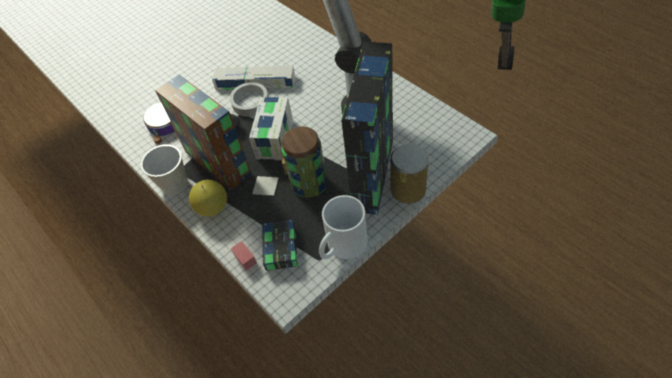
the point at 355,95 or the point at 235,136 nearer camera: the point at 355,95
sensor-to-block at 244,255 distance: 1038 millimeters
measured depth of the box at 205,130: 1010 millimeters
the point at 333,168 vs the point at 551,116 closest: the point at 333,168
range to the point at 214,136: 1037 millimeters
